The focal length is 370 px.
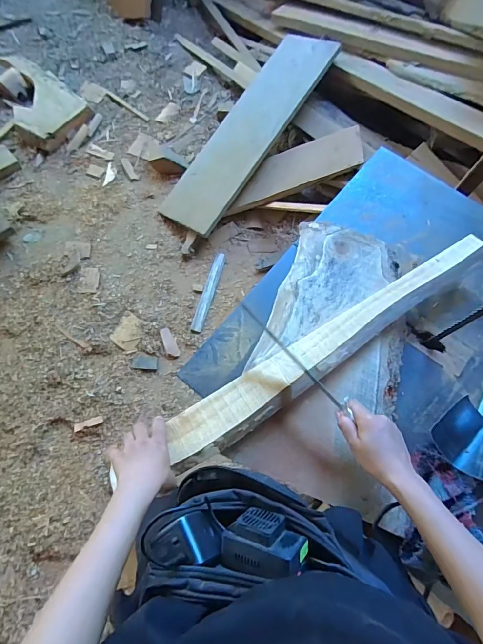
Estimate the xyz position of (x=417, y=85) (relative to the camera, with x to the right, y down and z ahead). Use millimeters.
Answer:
(690, -927, 1463)

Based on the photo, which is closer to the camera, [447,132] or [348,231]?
[348,231]

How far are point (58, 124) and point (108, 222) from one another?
0.558 meters

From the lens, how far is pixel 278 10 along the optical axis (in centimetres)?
183.8

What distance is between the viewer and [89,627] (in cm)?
30.5

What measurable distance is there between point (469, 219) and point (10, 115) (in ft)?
6.622

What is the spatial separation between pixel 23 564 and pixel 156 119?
1.833 meters

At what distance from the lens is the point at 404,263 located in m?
0.703

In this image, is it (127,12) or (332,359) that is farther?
(127,12)

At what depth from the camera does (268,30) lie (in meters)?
1.868

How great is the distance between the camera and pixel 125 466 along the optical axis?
0.449 m

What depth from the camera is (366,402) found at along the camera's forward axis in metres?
0.570

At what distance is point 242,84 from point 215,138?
44.1cm

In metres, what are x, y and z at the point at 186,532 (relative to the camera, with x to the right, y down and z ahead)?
(-0.054, 0.205, 0.365)

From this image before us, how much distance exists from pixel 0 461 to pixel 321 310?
3.875 ft

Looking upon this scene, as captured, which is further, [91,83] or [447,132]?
[91,83]

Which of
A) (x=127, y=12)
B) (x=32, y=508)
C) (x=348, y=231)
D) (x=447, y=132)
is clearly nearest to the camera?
(x=348, y=231)

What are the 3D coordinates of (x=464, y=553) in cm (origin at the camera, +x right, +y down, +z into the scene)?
(22.2, 23.1, 37.2)

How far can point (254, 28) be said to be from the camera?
1.900 m

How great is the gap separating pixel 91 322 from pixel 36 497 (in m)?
0.596

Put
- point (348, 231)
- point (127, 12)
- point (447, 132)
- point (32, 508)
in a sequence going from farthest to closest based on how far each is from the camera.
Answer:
point (127, 12) > point (447, 132) > point (32, 508) > point (348, 231)

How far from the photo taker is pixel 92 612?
1.028 ft

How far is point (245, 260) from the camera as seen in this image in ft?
5.026
